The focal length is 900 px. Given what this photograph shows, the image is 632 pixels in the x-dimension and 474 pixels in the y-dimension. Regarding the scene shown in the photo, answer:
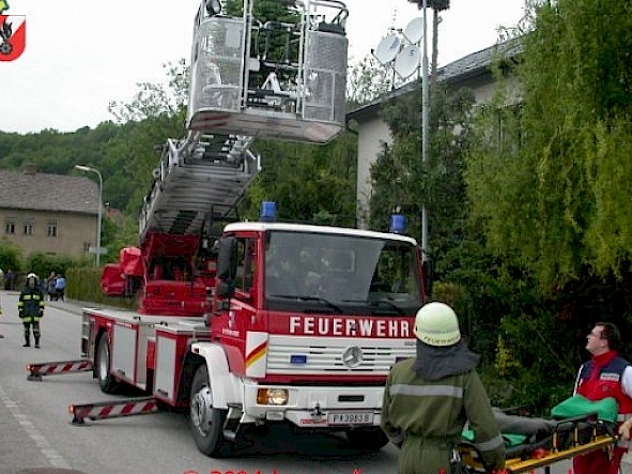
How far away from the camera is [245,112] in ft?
35.7

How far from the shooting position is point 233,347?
891 cm

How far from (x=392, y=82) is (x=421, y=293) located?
904 inches

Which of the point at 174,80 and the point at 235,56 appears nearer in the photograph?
the point at 235,56

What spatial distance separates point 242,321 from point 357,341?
1.14 metres

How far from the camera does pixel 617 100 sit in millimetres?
11107

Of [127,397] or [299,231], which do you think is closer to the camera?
[299,231]

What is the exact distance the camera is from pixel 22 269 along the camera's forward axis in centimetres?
6611

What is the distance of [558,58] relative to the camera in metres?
11.4

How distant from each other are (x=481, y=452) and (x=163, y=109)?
3876 cm

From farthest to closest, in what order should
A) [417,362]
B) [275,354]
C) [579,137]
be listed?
1. [579,137]
2. [275,354]
3. [417,362]

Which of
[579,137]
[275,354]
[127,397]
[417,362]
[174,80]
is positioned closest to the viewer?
[417,362]

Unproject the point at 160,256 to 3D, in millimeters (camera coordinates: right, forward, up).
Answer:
(-2427, 14114, -301)

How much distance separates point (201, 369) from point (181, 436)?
4.49 ft

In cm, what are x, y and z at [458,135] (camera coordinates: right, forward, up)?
(281, 1793, 201)

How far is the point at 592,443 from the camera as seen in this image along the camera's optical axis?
6136mm

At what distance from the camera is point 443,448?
4.42 metres

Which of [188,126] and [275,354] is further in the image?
[188,126]

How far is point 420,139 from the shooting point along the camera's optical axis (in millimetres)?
17799

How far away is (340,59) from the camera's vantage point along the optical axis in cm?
1163

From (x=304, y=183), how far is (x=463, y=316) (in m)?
10.1

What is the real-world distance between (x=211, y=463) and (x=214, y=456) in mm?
176

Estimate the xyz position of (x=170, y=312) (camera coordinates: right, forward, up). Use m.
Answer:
(-2.16, 13.38, -1.13)
